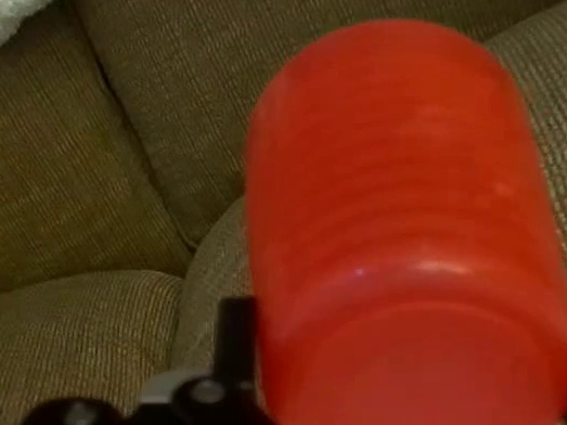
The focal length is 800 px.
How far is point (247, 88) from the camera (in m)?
0.575
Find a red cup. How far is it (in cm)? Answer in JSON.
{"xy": [420, 350], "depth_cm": 13.8}
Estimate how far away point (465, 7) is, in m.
0.530
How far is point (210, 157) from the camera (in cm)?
59.9
